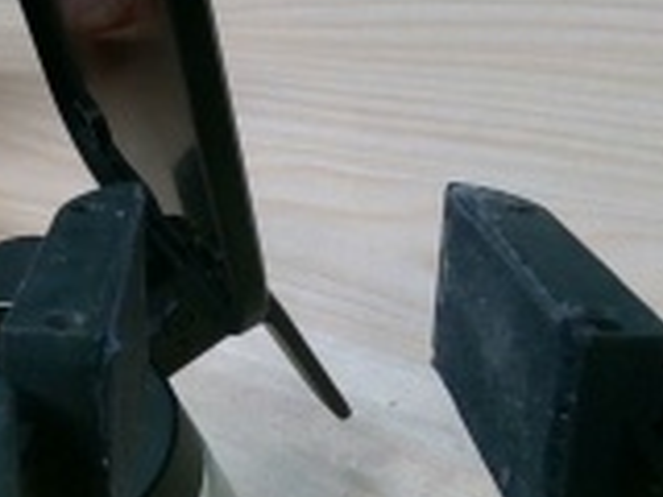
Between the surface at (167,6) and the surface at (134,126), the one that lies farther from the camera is the surface at (134,126).
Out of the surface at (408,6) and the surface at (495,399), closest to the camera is the surface at (495,399).
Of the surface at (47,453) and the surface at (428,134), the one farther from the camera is the surface at (428,134).
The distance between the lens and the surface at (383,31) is 34 centimeters.
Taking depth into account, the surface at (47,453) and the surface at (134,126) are 7 centimeters apart.
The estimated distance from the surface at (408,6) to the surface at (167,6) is 26 centimeters.
